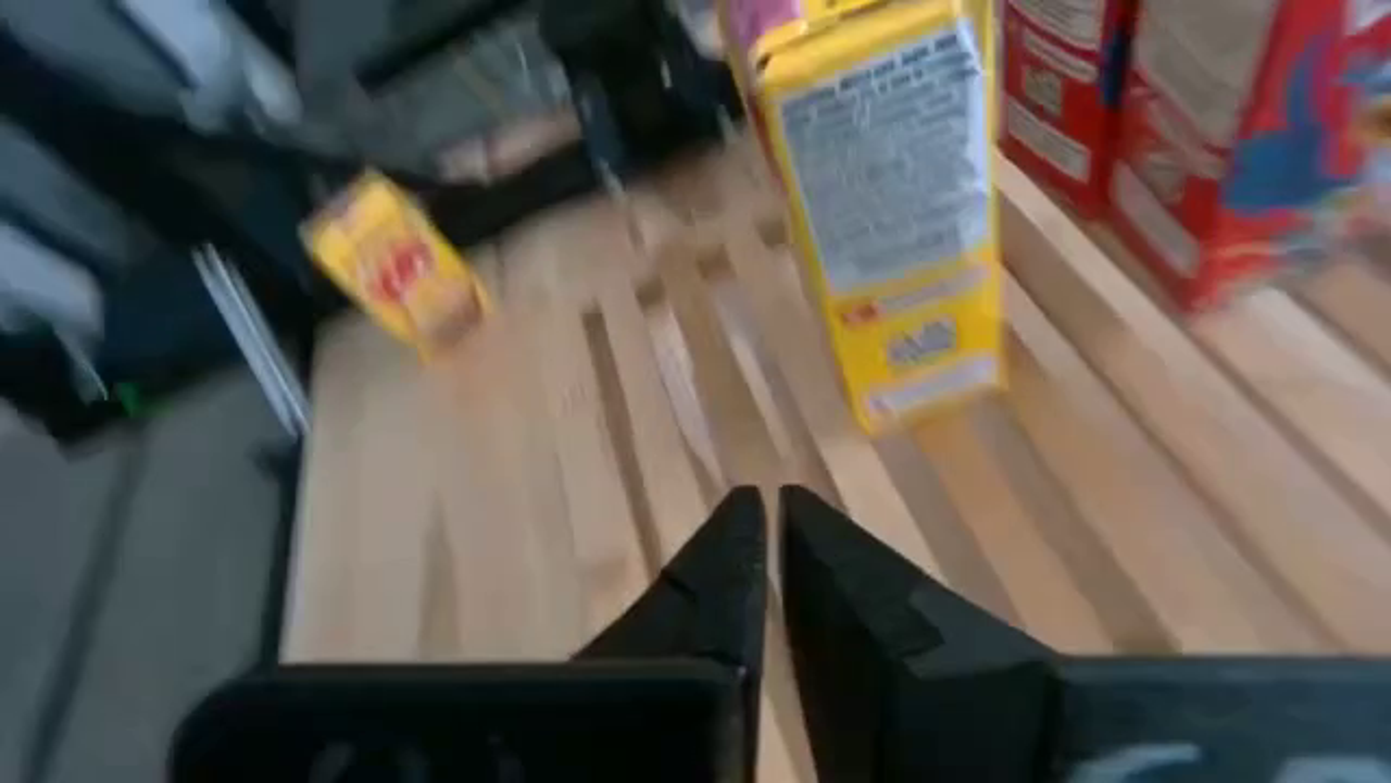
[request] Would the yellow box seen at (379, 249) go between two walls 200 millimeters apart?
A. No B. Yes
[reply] B. Yes
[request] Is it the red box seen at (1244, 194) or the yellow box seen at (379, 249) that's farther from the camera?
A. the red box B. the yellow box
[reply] B. the yellow box
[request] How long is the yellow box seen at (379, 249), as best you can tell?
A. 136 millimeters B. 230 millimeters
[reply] A. 136 millimeters
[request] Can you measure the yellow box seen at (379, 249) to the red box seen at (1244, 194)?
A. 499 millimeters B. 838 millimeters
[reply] A. 499 millimeters
